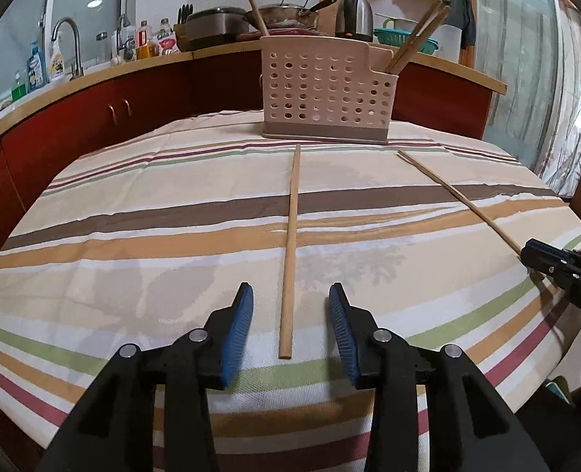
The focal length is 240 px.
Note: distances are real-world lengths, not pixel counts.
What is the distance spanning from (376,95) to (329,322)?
293 mm

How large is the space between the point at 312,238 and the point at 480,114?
773mm

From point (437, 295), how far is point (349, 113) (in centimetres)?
25.9

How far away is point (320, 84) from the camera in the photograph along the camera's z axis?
0.26 metres

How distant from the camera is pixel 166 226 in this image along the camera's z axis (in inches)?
6.96

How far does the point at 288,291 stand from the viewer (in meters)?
0.14

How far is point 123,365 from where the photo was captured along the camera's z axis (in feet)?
0.18

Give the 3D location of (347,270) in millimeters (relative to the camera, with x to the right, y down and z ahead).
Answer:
(36, 22, 148)

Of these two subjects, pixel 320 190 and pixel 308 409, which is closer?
pixel 308 409

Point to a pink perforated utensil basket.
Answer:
[323, 96]

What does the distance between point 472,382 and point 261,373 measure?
0.293ft

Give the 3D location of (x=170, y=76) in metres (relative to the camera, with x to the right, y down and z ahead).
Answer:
(-0.451, -0.595, 0.675)

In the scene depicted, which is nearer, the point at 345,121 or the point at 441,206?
the point at 441,206

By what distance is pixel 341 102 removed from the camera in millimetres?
278

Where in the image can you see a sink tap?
(78,48)

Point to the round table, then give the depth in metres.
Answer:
(135, 233), 0.171 metres

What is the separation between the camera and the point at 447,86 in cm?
50.6

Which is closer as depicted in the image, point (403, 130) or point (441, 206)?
point (441, 206)

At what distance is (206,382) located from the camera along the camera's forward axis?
60 mm

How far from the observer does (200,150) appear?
0.29m
